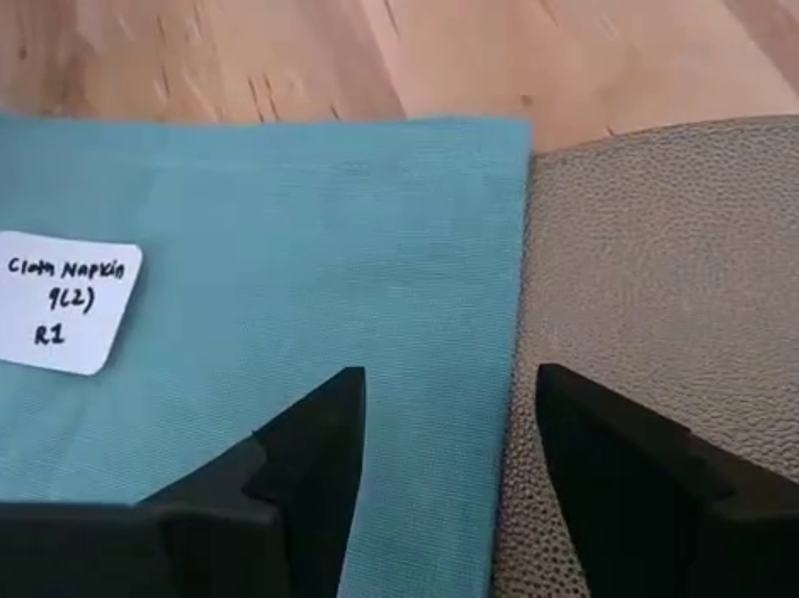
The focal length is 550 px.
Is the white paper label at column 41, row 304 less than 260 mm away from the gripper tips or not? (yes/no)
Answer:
yes
